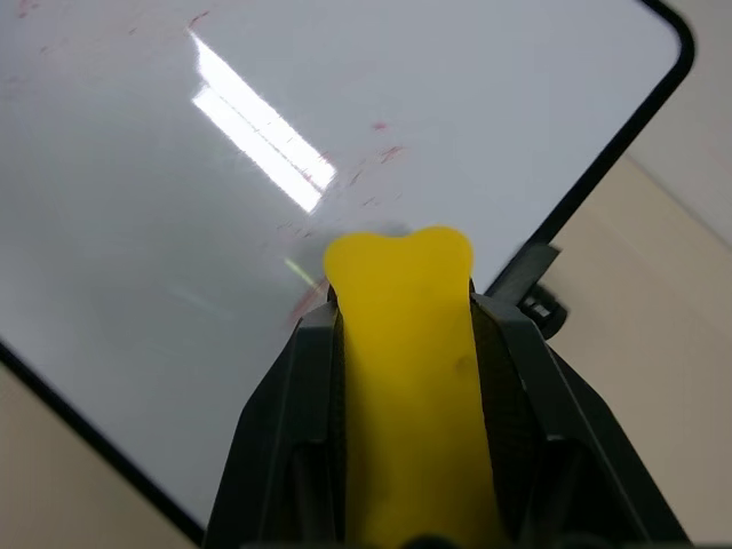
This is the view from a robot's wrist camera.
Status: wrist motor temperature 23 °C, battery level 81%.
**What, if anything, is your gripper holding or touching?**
Your gripper appears to be holding a yellow object with a rounded, two-lobed end.

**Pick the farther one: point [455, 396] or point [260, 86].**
point [260, 86]

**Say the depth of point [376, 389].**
0.084 m

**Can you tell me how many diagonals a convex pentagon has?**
A convex pentagon has five diagonals.

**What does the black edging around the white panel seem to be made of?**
Plastic or rubber

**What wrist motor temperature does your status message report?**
23 °C

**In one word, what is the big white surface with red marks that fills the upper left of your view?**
Whiteboard

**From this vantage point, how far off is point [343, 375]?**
0.082 m

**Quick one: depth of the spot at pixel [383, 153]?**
0.121 m

